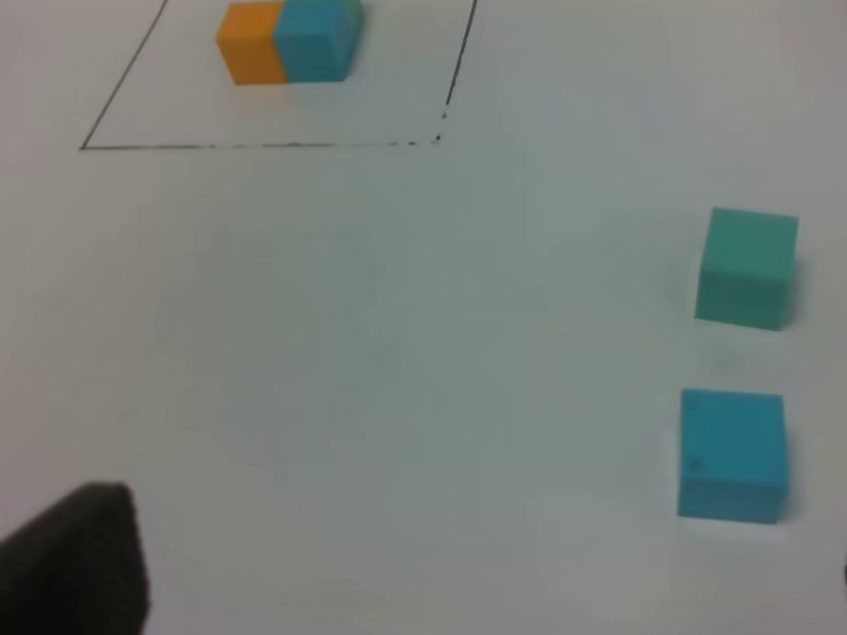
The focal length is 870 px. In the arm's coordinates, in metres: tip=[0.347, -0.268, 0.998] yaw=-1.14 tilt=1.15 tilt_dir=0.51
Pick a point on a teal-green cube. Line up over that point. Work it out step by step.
Teal-green cube: pixel (746, 266)
Going straight down, the gripper lands: below the image
Gap right in the image ≈ 0.102 m
Gap up in the image ≈ 0.206 m
Image right, in the arm's axes = (cos(yaw), sin(yaw)) = (cos(-1.14), sin(-1.14)) = (0.418, -0.909)
Image up, in the arm's axes = (-sin(yaw), cos(yaw)) = (0.909, 0.418)
Move = gap right × image right + gap up × image up = 0.102 × (0.418, -0.909) + 0.206 × (0.909, 0.418) = (0.230, -0.007) m
Target = tip + move = (0.347, -0.268) + (0.230, -0.007) = (0.577, -0.275) m
Length of the move = √(0.230² + (-0.007)²) = 0.230 m
Lined up before moving (within 0.02 m)? 0.230 ≥ 0.02, so no
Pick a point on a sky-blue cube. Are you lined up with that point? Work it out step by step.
Sky-blue cube: pixel (733, 454)
Going straight down, the gripper lands: below the image
Gap right in the image ≈ 0.078 m
Gap up in the image ≈ 0.120 m
Image right, in the arm's axes = (cos(yaw), sin(yaw)) = (cos(-1.14), sin(-1.14)) = (0.418, -0.909)
Image up, in the arm's axes = (-sin(yaw), cos(yaw)) = (0.909, 0.418)
Move = gap right × image right + gap up × image up = 0.078 × (0.418, -0.909) + 0.120 × (0.909, 0.418) = (0.142, -0.021) m
Target = tip + move = (0.347, -0.268) + (0.142, -0.021) = (0.489, -0.289) m
Length of the move = √(0.142² + (-0.021)²) = 0.144 m
Lined up (within 0.02 m)? 0.144 ≥ 0.02, so no
